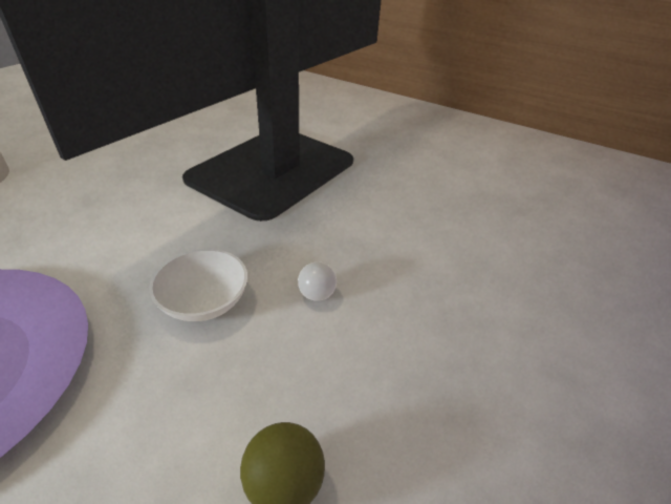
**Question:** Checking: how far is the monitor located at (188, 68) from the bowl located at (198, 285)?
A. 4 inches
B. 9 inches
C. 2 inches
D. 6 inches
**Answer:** B

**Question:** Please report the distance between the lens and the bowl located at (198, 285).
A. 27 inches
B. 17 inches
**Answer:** B

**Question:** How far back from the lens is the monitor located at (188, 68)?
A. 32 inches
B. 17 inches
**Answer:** B

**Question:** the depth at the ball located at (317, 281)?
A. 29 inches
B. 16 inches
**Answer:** B

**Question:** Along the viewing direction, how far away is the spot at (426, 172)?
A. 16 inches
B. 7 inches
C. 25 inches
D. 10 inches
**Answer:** C

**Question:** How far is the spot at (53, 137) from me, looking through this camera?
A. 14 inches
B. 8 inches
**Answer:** A

